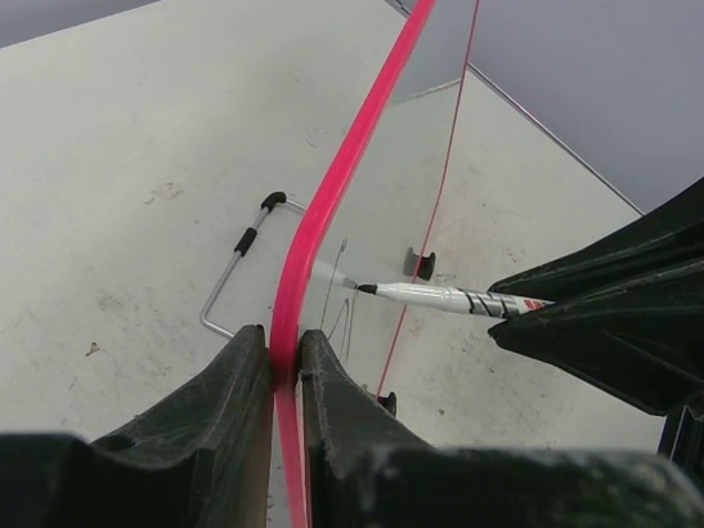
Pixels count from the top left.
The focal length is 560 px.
Question: Please report the distance between the lens and the surface at (490,205). (in cm) Leave out the unit.
Answer: 66.0

Question: I want to know how far the surface at (144,166) is from the camera. (in cm) Leave out the unit.
Answer: 47.3

Question: Estimate depth: the surface at (539,393). (in cm) Leave out the unit.
Answer: 53.5

Question: Is the surface at (92,120) nearer than 69 centimeters to the camera or not? Write 1 for yes and 0 for no.
Answer: 1

Question: What's the camera depth reading for the surface at (518,338) in cm? Leave out the unit.
Answer: 22.3

Question: Let me know the depth of the surface at (231,21). (in cm) Leave out the unit.
Answer: 63.9

Question: Estimate the distance that separates the surface at (539,393) and the surface at (144,166). (in cm) Leave out the unit.
Answer: 41.6

Question: what is distance of the surface at (19,389) to the camera
(in cm) Leave out the unit.
Answer: 33.6

